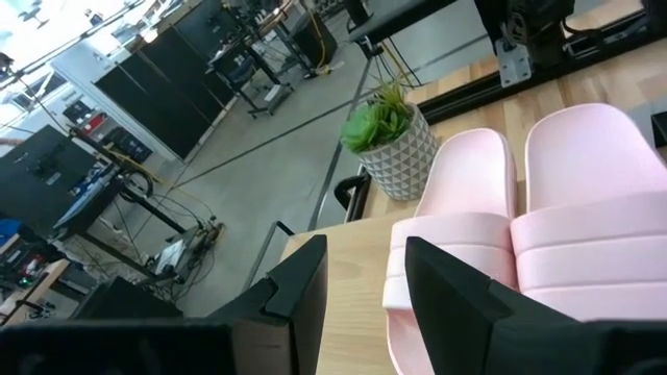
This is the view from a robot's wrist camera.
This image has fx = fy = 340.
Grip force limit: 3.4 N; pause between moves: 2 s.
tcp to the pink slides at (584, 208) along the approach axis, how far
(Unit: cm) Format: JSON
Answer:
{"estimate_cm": 7.2}
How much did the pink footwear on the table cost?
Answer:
Can't tell from the photo.
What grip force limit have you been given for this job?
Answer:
My grip force limit for this job is 3.4 N.
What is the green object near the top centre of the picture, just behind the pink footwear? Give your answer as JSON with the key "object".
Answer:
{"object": "potted plant"}
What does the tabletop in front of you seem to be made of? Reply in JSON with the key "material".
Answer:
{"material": "wood"}
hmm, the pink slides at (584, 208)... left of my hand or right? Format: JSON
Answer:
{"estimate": "right"}
